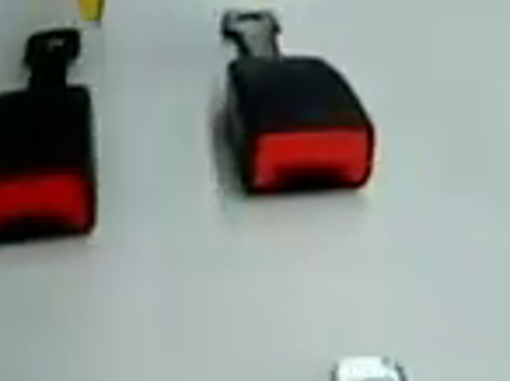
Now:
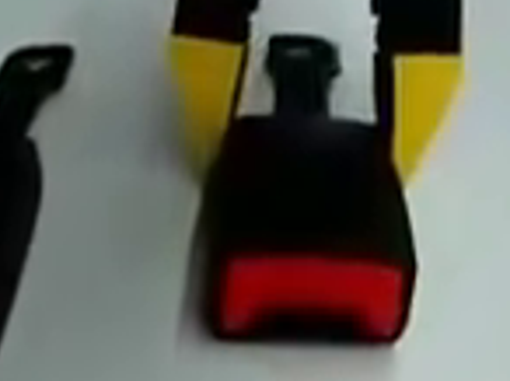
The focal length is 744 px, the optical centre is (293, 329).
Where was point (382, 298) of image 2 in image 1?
[353, 154]
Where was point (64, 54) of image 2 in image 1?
[73, 34]
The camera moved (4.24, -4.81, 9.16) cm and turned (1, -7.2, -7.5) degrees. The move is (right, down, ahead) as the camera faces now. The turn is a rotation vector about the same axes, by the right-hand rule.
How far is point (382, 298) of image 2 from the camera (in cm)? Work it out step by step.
Match in image 1: (353, 154)
Lens distortion: small
Without the rotation = (353, 154) rotated by (-1, 7.2, 7.5) degrees = (470, 180)
Parallax in y = 180 − 298 = -118 px
Pixels from centre = 180 − 329 = -149 px
Depth = (focal length × move down − pixels from centre × move ahead) / parallax = (744 × (-4.81) − (-149) × 9.16) / (-118) = (-3578.64 − (-1364.84)) / (-118) = -2213.8 / (-118) = 18.8 cm
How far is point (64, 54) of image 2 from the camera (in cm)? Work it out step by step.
Match in image 1: (73, 34)
Lens distortion: too large to triangulate
Depth ≈ 27.1 cm
